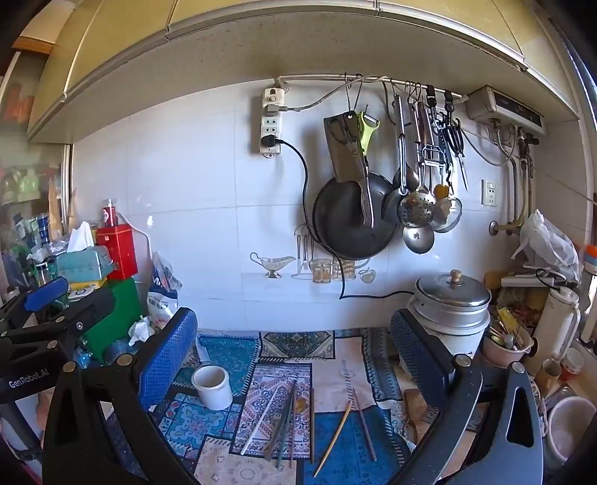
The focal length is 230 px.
What distance is the surface at (x=166, y=344) from the camera at? A rough figure will do. Tell me briefly.
Answer: About 8 cm from the camera.
i need the depth for the surface at (x=125, y=159)
A rough figure will do. Tell me briefly.
Answer: Close to 64 cm.
Say the depth of the surface at (x=197, y=300). A rough figure will do. Tell me briefly.
Answer: Its depth is about 73 cm.
Say whether the surface at (x=350, y=428) is located less than 63 cm from the camera that shot this. Reply YES or NO.
Answer: YES.
Who's closer to the camera, the surface at (x=122, y=179) or the surface at (x=117, y=343)? Tell me briefly.
Answer: The surface at (x=117, y=343) is in front.
Work out how far the surface at (x=117, y=343) is from the surface at (x=350, y=428). A rough figure will do. Tell me briefly.
Answer: approx 71 cm
